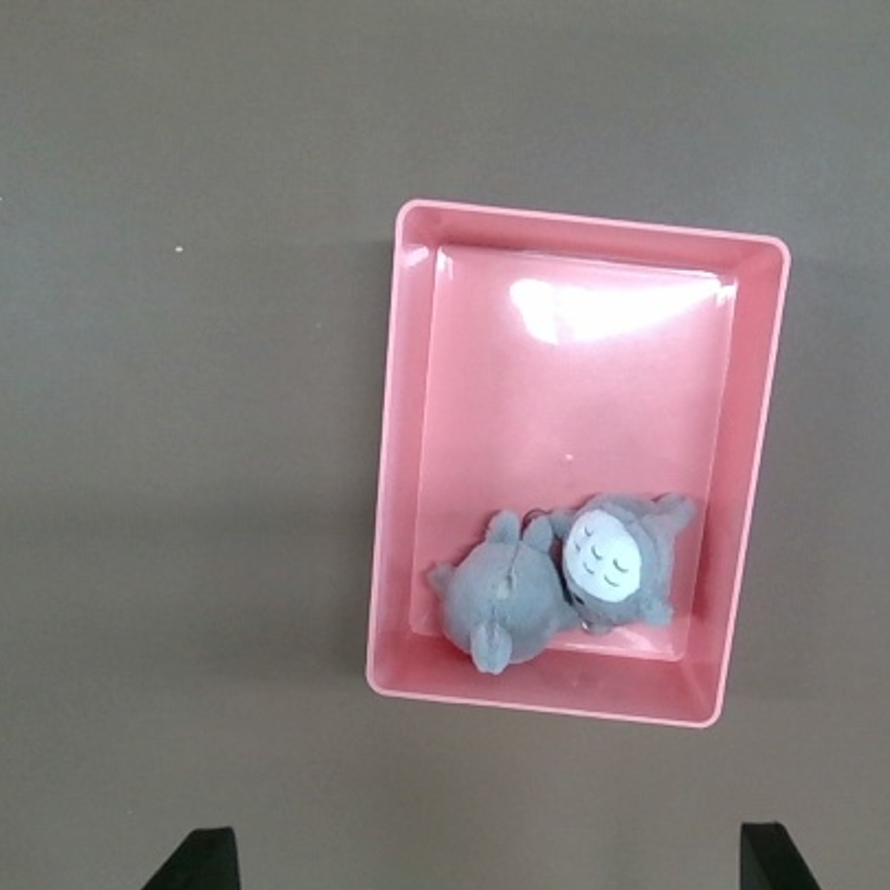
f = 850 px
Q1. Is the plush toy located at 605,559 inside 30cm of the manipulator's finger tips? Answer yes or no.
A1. No

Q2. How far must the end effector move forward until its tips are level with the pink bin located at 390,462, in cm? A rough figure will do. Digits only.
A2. 41

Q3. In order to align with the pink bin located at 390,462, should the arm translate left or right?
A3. left

